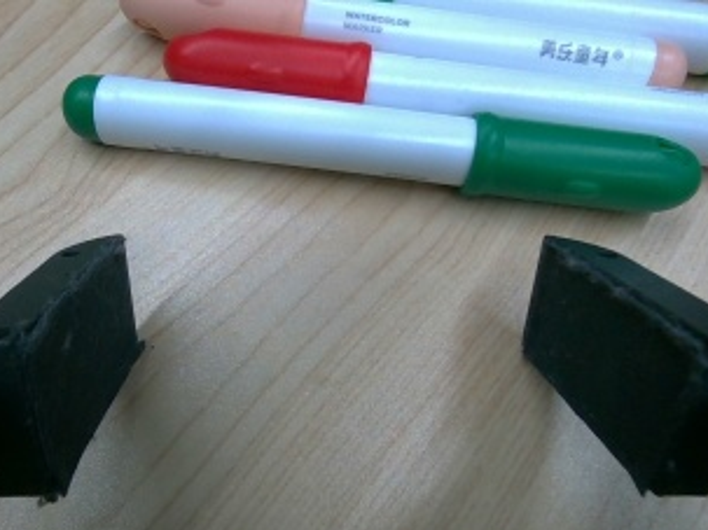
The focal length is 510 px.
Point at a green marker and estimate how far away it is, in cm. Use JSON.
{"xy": [496, 157], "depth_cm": 10.2}
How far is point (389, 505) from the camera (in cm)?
8.8
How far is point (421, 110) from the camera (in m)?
0.111
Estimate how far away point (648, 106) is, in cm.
10.8
